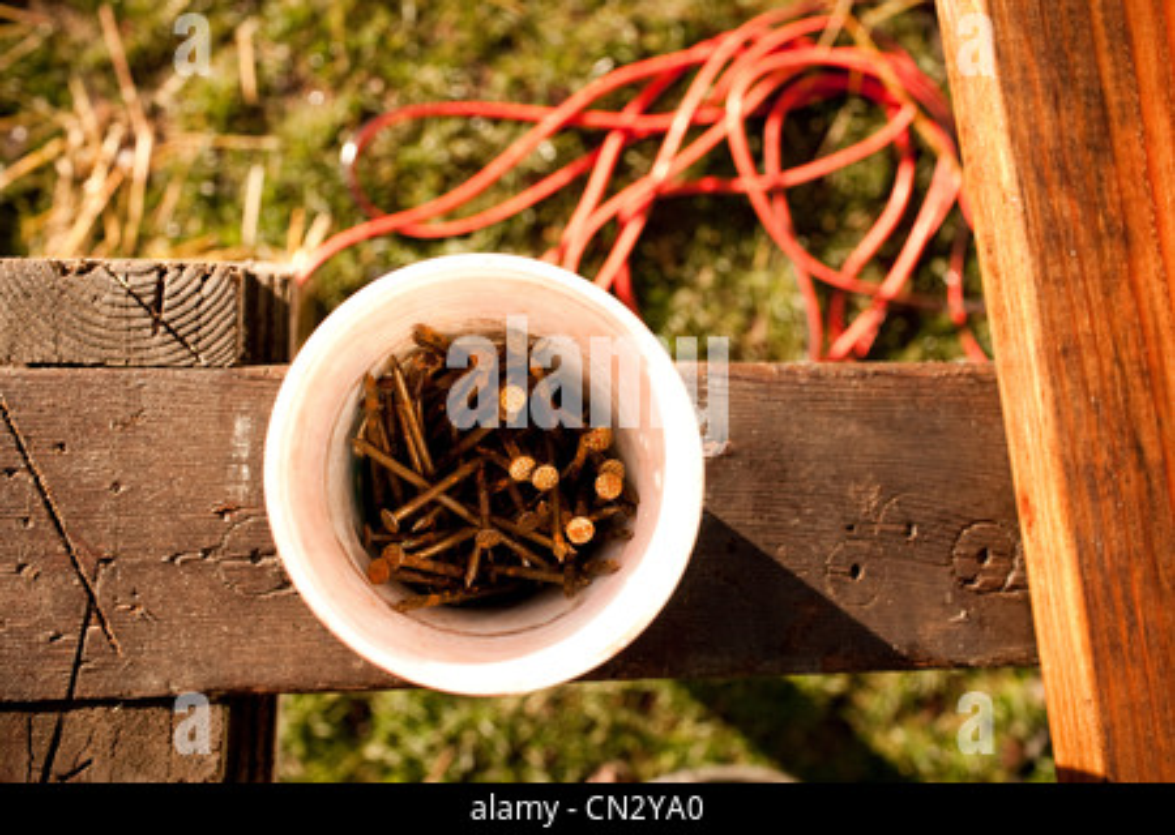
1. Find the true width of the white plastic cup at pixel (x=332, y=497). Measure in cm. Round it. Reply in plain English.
I'd say 11 cm.
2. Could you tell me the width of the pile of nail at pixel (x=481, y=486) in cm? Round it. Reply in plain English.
Around 9 cm, I'd say.
